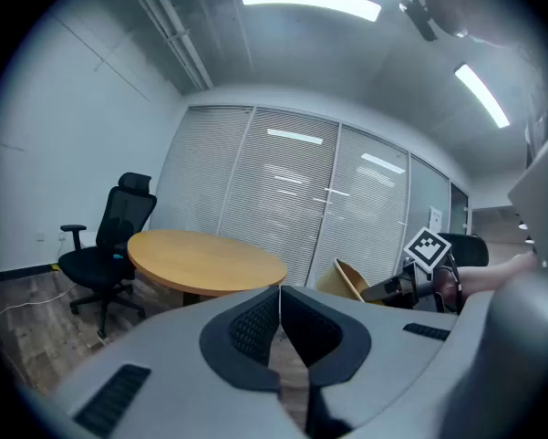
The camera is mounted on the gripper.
As far as I can tell, the surface at column 307, row 249 is one hundred fifty-eight centimetres from the camera.
The surface at column 312, row 181 has a depth from the camera of one hundred sixty-one centimetres.
The distance from the camera to the surface at column 207, row 172 comes out to one hundred sixty-nine centimetres.
The real-world distance between the surface at column 312, row 181 and the surface at column 361, row 241 is approximately ninety-eight centimetres.
The distance from the surface at column 211, row 188 to the surface at column 207, row 270 is one hundred thirty-five centimetres.
The surface at column 284, row 223 and the surface at column 207, row 172 are one hundred twenty-one centimetres apart.
